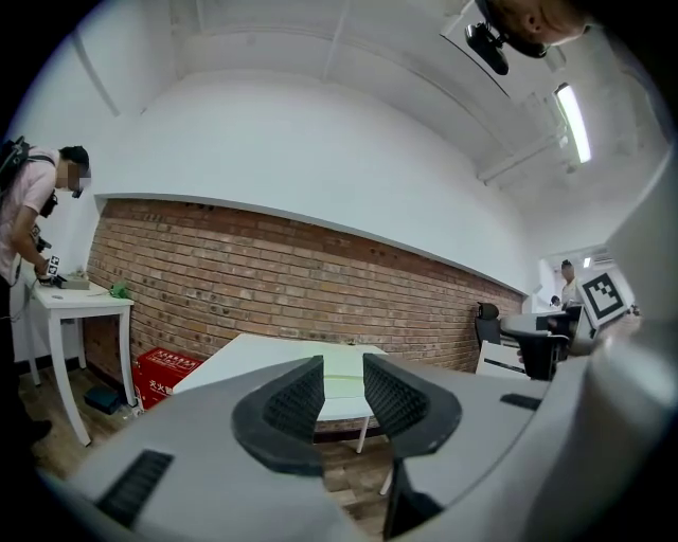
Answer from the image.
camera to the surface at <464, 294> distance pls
1299 millimetres
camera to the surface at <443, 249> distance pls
1088 millimetres
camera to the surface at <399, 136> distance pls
1152 millimetres
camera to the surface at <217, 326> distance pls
721 millimetres
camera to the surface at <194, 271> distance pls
718 millimetres
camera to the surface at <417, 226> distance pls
1037 millimetres
